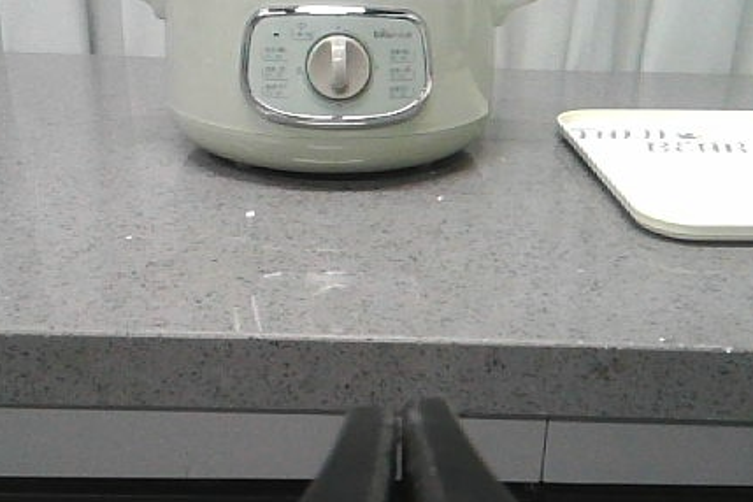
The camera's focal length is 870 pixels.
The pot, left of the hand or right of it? Left.
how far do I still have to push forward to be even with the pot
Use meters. ~0.438 m.
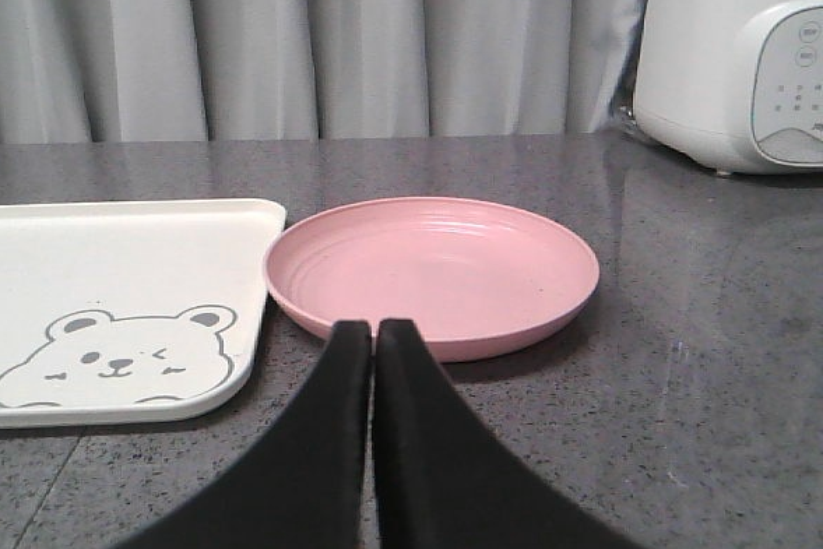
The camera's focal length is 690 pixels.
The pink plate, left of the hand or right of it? Right.
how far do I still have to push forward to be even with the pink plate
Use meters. ~0.287 m.
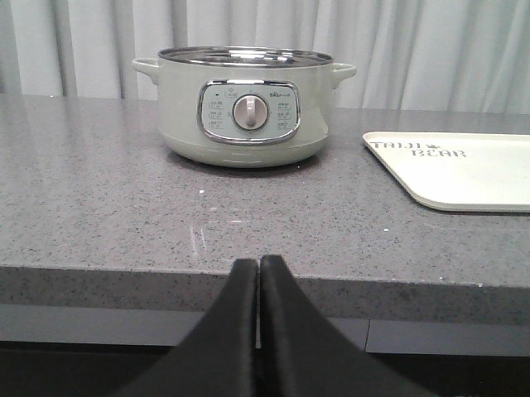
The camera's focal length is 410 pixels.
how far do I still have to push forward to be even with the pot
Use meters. ~0.359 m.
